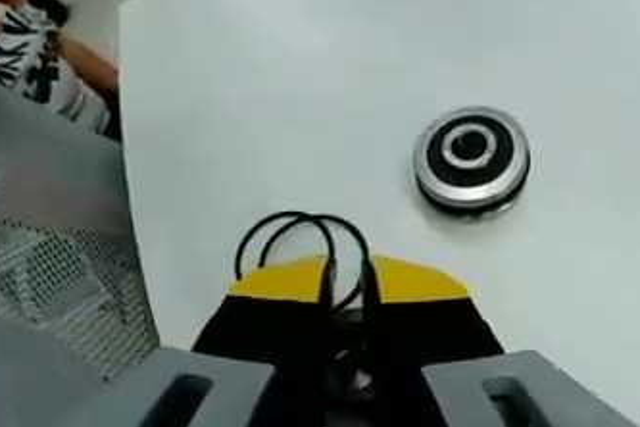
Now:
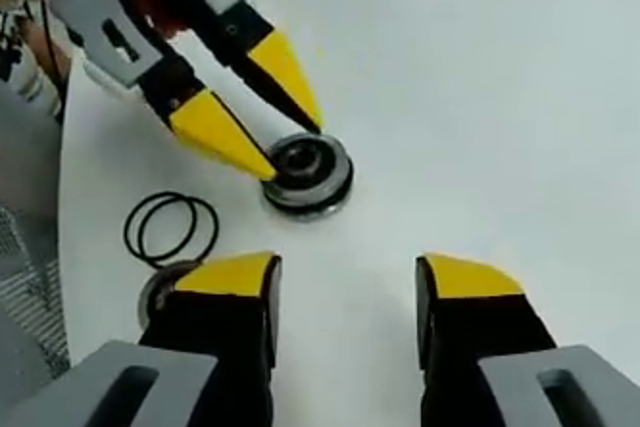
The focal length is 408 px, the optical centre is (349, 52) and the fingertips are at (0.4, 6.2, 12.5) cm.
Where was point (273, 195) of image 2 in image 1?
[437, 195]
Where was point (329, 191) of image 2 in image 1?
[505, 182]
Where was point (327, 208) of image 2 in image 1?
[501, 206]
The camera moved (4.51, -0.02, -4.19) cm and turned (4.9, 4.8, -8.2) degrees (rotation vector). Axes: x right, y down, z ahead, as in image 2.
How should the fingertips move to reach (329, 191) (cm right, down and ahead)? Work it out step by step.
Same point in image 1: (505, 182)
Lens distortion: too large to triangulate
Estimated depth ≈ 16.8 cm
Right of the camera ≈ -0.9 cm
Down from the camera ≈ 6.0 cm
From the fingertips = (right, down, depth) − fingertips = (-0.9, 6.0, 16.8) − (0.4, 6.2, 12.5) = (-1.3, -0.2, 4.3) cm
If I closed now, would that point be between the fingertips? no
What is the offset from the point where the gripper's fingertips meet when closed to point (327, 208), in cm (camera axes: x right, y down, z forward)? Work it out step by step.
Same point in image 1: (501, 206)
Lens distortion: too large to triangulate
Estimated depth ≈ 17.2 cm
Right of the camera ≈ -1.0 cm
Down from the camera ≈ 7.0 cm
From the fingertips = (right, down, depth) − fingertips = (-1.0, 7.0, 17.2) − (0.4, 6.2, 12.5) = (-1.4, 0.8, 4.7) cm
If I closed now, would that point be between the fingertips? no
